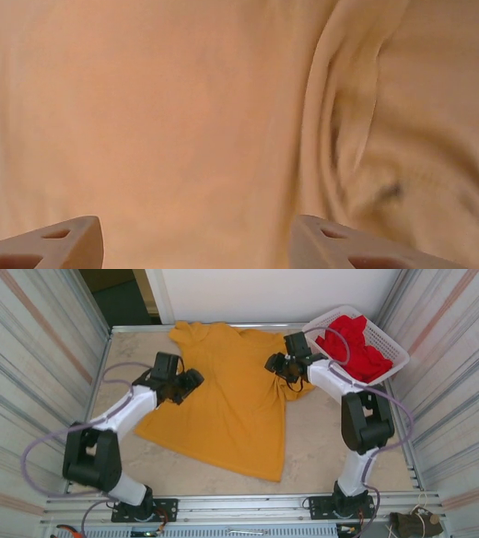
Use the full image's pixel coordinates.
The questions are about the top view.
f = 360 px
Which side would I find the fabric at [158, 67] on relative to my fingers, left or right?
Left for the fabric at [158, 67].
Teleop check — nudging the hand 30cm forward, would it still be short of the fabric at [158, 67]?
Nope
